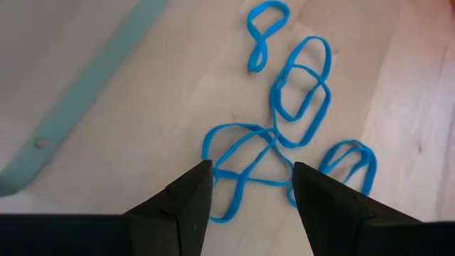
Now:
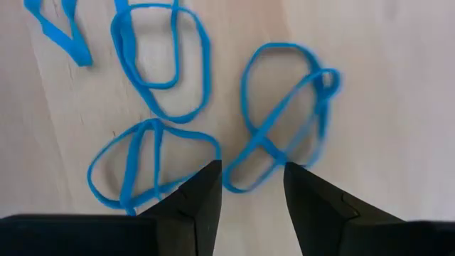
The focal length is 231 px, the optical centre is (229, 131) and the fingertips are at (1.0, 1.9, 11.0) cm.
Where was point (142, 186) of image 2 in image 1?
[234, 167]
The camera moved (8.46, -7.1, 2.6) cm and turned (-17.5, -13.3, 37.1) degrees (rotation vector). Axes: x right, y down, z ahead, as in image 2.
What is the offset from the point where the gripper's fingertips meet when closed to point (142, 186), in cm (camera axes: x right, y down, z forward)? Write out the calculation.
In image 1: (234, 167)
Lens distortion: small
With the camera's turn undone = (234, 167) rotated by (17.5, 13.3, -37.1) degrees = (285, 72)
Shift in x = 285 − 142 = 143 px
Pixels from centre = 285 − 229 = 56 px
Depth = (focal length × move right − pixels from centre × move ahead) ÷ shift = (231 × 8.46 − 56 × 2.6) ÷ 143 = (1954.26 − 145.6) ÷ 143 = 1808.66 ÷ 143 = 12.6 cm
Right of the camera = (x − centre x) × depth ÷ focal length = (142 − 229) × 12.6 ÷ 231 = -4.7 cm
Down from the camera = (y − centre y) × depth ÷ focal length = (186 − 131) × 12.6 ÷ 231 = 3.0 cm
From the fingertips = (right, down, depth) − fingertips = (-4.7, 3.0, 12.6) − (1.0, 1.9, 11.0) = (-5.7, 1.1, 1.6) cm
Between the fingers? no
